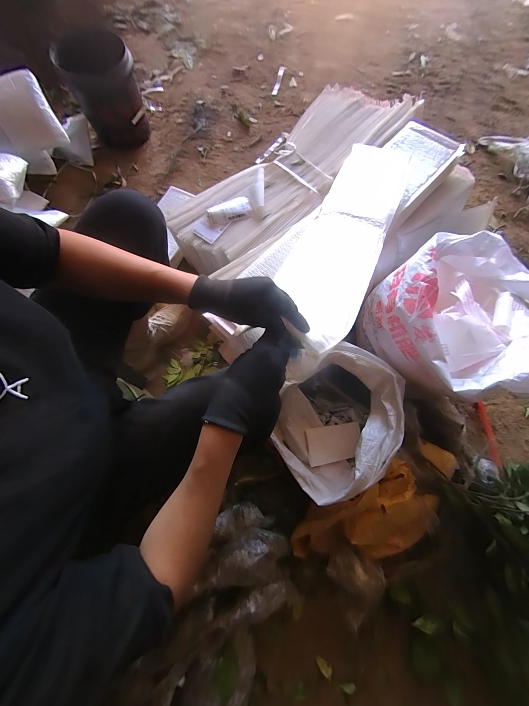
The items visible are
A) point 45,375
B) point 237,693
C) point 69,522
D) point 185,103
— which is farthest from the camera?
point 185,103

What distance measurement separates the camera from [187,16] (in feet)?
4.044

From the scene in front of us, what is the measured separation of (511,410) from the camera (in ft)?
2.450

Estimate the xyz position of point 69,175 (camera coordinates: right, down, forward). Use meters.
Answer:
(-0.760, -0.690, 1.012)

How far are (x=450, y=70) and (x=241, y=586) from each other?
2008mm

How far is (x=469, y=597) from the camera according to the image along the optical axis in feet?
1.960

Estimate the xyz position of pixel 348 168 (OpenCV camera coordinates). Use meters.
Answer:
(0.237, -0.524, 0.738)

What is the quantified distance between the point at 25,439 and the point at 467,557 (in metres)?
0.930

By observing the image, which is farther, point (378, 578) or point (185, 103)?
point (185, 103)

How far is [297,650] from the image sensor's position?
592 millimetres

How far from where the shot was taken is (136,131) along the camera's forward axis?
3.201ft

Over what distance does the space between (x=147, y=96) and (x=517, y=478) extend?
1.853 m

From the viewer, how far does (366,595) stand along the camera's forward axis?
573 mm

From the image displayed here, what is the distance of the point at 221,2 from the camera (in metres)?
1.248

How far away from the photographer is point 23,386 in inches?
9.17

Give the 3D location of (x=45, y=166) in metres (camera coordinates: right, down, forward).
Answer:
(-0.755, -0.642, 0.898)

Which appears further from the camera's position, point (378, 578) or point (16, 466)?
point (378, 578)

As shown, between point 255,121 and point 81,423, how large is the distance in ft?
4.391

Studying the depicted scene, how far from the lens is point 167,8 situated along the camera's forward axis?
1.213m

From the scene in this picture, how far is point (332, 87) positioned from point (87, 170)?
3.156ft

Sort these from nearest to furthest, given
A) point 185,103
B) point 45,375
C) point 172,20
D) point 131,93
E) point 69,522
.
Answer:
point 69,522
point 45,375
point 131,93
point 185,103
point 172,20

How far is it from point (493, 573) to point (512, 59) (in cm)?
193.0

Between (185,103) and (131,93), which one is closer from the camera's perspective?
(131,93)
